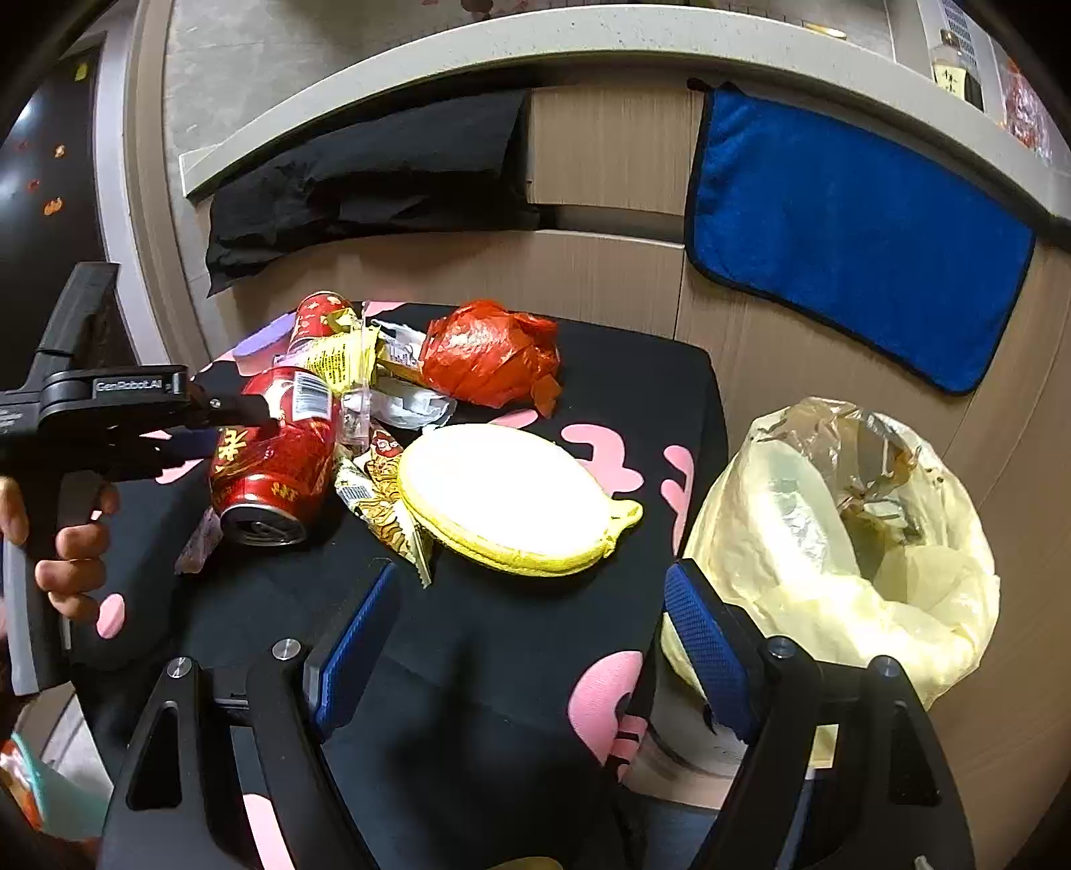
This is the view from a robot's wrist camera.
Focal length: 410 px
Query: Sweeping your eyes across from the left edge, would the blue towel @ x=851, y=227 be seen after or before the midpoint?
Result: after
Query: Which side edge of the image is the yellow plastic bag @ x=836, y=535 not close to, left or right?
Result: left
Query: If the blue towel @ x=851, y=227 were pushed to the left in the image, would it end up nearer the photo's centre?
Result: yes
